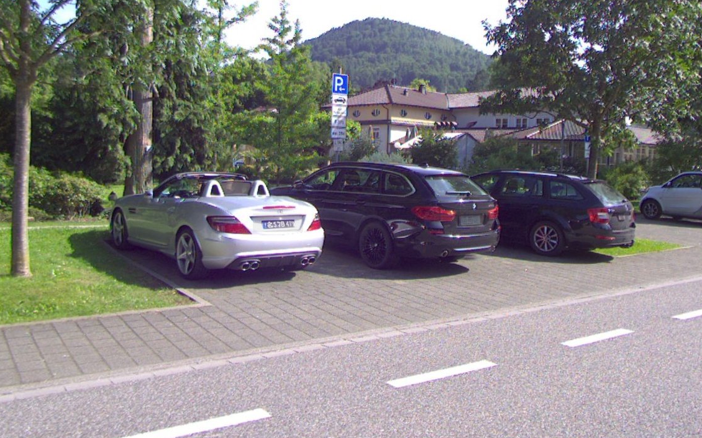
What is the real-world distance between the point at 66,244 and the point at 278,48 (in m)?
17.3

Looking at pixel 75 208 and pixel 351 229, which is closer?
pixel 351 229

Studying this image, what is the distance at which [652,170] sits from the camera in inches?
1032

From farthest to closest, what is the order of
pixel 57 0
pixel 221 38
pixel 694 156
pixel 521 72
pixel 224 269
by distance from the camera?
pixel 221 38 > pixel 694 156 > pixel 521 72 > pixel 224 269 > pixel 57 0

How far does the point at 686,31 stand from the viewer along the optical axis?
11557 millimetres

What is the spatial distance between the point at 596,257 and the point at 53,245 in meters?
8.83

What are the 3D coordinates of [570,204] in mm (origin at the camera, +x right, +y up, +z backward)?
(3771, 257, -10797)

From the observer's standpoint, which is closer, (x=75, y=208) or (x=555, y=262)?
(x=555, y=262)

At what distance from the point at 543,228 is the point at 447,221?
3.19m

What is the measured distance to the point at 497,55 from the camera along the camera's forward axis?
12.8m

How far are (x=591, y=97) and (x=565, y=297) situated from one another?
6166mm

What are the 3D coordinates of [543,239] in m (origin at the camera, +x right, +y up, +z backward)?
(3.40, -0.33, -11.14)

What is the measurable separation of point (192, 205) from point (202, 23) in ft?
7.04

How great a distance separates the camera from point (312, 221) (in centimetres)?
796

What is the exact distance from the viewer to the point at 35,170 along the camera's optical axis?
16.4 metres

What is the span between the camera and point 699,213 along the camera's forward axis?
18414 millimetres

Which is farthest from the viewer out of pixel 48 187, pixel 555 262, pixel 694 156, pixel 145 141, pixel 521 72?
pixel 694 156

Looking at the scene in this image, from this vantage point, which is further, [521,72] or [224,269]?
[521,72]

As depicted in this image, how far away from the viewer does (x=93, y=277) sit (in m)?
7.06

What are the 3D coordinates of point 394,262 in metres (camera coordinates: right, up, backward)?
(0.64, -0.61, -9.28)

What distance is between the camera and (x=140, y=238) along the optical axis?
8678 mm

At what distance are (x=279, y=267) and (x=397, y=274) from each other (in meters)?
1.61

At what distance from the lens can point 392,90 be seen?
77134 mm
